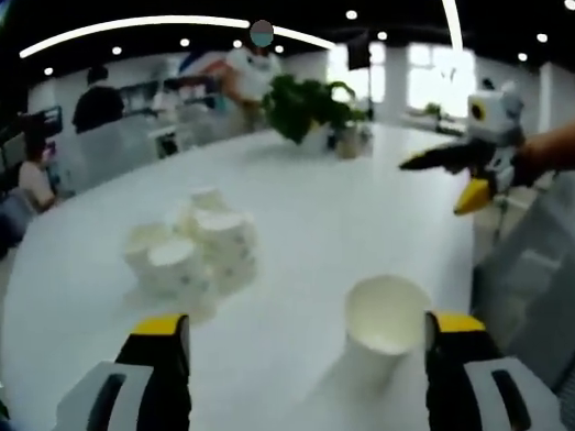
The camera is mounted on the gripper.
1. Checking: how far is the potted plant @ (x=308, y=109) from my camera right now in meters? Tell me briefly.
Maybe 0.702 m.
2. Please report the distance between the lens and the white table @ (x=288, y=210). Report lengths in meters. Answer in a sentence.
The depth is 0.468 m.
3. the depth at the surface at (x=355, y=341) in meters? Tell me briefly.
Roughly 0.129 m from the viewpoint.
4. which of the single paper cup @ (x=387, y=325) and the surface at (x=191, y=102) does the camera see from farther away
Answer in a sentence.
My answer is the surface at (x=191, y=102).
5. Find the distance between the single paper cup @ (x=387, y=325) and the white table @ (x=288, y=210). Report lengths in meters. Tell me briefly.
Somewhere around 0.345 m.
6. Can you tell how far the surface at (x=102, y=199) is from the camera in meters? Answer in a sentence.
The camera is 0.622 m from the surface at (x=102, y=199).
